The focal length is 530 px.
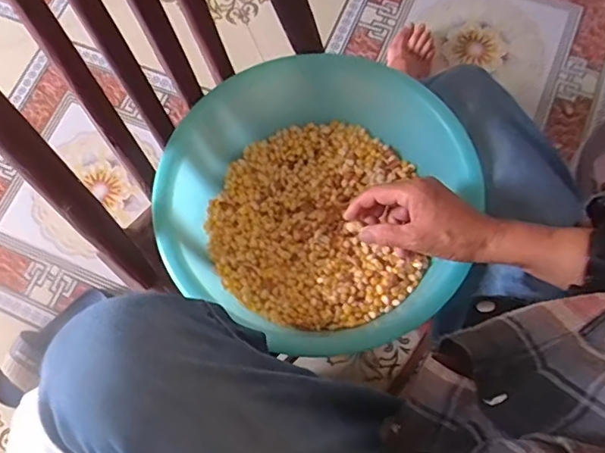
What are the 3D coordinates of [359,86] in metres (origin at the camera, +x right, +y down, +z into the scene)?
(0.065, -0.161, 0.631)

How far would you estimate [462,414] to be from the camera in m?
0.36

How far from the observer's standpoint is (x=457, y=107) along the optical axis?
0.61 meters

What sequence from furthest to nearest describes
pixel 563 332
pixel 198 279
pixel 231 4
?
pixel 231 4 > pixel 198 279 > pixel 563 332

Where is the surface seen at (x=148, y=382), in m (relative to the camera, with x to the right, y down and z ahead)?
(-0.088, 0.089, 0.293)

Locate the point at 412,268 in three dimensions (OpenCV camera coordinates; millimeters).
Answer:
(117, 46, 586)

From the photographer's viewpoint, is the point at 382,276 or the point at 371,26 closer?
the point at 382,276

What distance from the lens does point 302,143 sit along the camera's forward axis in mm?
688

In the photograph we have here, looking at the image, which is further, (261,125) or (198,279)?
(261,125)

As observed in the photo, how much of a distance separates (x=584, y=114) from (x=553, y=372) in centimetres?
96.2

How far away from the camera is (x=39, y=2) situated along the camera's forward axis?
0.44 meters

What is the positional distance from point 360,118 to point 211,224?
22.4cm

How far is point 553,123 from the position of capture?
3.773 feet

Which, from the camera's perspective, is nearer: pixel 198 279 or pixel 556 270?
pixel 556 270

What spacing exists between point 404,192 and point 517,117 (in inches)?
8.15

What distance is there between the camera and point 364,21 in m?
1.21

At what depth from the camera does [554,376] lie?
12.92 inches

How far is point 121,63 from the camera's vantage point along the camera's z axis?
0.52 m

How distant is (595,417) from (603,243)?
21.5 centimetres

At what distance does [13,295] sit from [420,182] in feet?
2.59

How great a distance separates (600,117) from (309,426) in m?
1.05

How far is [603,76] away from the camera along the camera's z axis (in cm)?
120.3

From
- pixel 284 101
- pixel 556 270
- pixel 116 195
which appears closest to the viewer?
pixel 556 270
